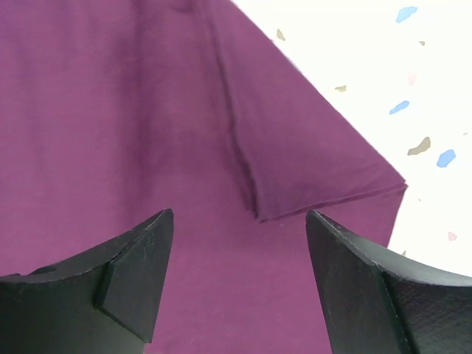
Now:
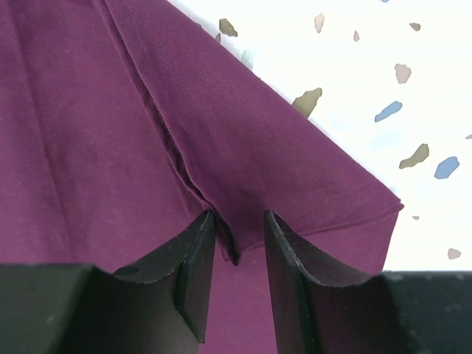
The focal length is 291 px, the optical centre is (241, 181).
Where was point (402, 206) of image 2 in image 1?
[407, 185]
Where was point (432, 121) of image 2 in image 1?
[434, 117]
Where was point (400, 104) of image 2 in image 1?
[408, 102]
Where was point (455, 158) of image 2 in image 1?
[452, 150]
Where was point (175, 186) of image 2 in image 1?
[227, 154]
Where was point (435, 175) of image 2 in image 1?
[437, 164]
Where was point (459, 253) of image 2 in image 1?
[456, 236]
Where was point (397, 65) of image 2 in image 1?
[408, 73]
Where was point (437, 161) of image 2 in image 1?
[439, 152]
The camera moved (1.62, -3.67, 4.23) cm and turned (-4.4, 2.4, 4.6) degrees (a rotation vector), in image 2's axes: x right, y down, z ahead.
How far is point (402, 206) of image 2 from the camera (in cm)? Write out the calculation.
Same point in image 1: (407, 185)
Lens distortion: small
With the camera's turn undone = (407, 185) rotated by (4.4, -2.4, -4.6) degrees = (391, 150)
Parallax in y = 150 - 206 = -56 px
Pixels from centre = 150 - 181 = -31 px
Depth = (focal length * move down - pixels from centre * move ahead) / parallax = (291 * (-3.67) - (-31) * 4.23) / (-56) = (-1067.97 - (-131.13)) / (-56) = -936.84 / (-56) = 16.7 cm
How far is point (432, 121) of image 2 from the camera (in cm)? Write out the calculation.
Same point in image 1: (434, 117)
Lens distortion: small
With the camera's turn undone = (434, 117) rotated by (4.4, -2.4, -4.6) degrees = (414, 80)
Parallax in y = 80 - 121 = -41 px
Pixels from centre = 80 - 181 = -101 px
Depth = (focal length * move down - pixels from centre * move ahead) / parallax = (291 * (-3.67) - (-101) * 4.23) / (-41) = (-1067.97 - (-427.23)) / (-41) = -640.74 / (-41) = 15.6 cm
